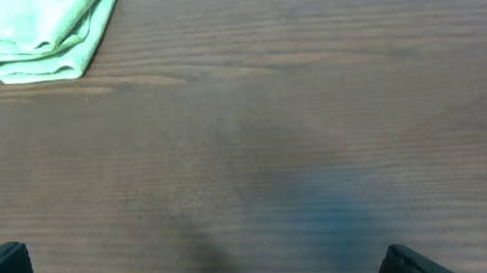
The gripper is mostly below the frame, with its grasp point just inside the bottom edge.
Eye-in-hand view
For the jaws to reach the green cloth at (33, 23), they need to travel 6.2in left, 0.2in up and 11.4in forward.
